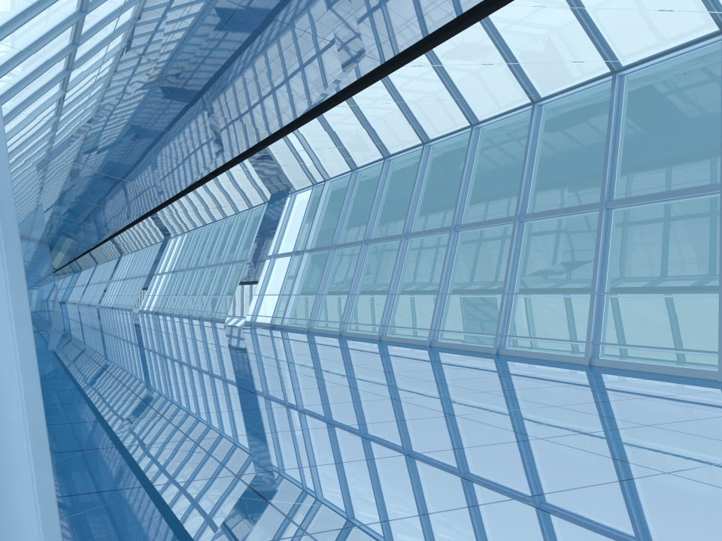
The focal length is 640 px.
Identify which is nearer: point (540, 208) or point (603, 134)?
point (540, 208)

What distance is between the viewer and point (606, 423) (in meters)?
5.17

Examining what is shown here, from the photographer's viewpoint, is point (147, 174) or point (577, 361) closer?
point (577, 361)

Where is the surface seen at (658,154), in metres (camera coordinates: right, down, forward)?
(23.95, -9.00, 50.62)

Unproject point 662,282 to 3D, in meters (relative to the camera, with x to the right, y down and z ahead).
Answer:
(22.53, 0.78, 49.82)

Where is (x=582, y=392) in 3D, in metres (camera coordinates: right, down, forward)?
(2.15, 1.12, 6.78)

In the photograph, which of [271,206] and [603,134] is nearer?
[271,206]

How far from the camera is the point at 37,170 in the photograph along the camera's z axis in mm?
18234

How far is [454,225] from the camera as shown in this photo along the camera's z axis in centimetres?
1343

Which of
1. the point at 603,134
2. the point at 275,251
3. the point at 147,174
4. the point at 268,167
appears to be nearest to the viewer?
the point at 268,167

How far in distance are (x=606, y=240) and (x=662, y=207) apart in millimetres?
45340

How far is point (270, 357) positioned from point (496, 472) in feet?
23.3

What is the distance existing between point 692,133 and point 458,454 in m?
55.3

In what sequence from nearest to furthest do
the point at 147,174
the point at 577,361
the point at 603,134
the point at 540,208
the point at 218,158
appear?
the point at 577,361, the point at 218,158, the point at 147,174, the point at 540,208, the point at 603,134

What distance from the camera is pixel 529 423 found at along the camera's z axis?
5.17 m

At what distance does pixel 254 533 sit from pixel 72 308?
54.6m

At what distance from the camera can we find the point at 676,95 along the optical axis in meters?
51.0

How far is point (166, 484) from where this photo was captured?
356 cm

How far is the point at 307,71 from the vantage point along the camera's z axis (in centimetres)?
804

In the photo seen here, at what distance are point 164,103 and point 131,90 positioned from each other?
0.58 meters

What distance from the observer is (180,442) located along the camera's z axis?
451cm

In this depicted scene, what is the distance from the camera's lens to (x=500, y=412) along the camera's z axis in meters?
5.65

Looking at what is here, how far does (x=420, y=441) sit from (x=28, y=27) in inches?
294
